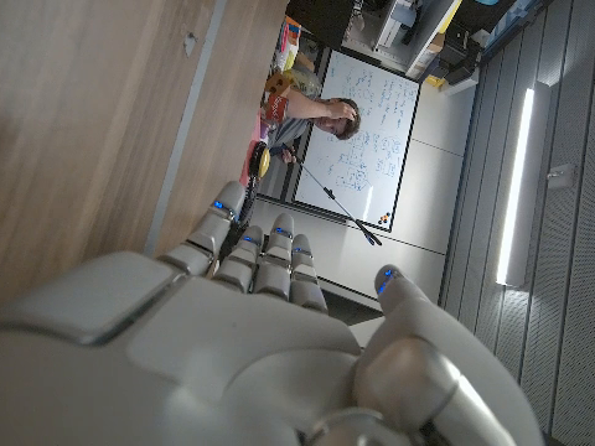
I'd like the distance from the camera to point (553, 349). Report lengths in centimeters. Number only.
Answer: 126.8
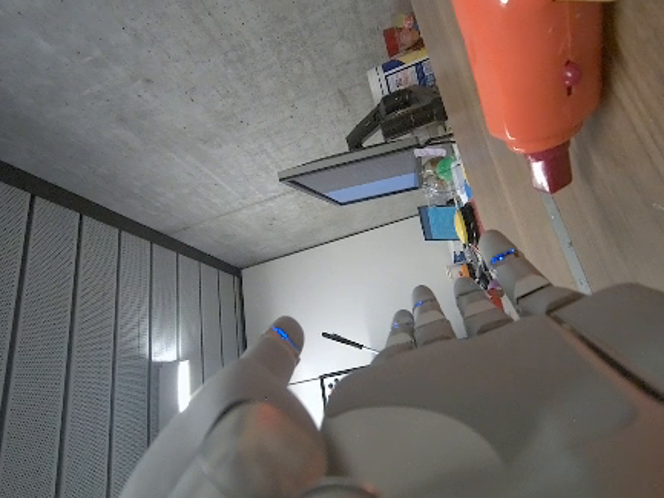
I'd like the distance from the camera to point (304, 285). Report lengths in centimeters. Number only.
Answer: 258.6
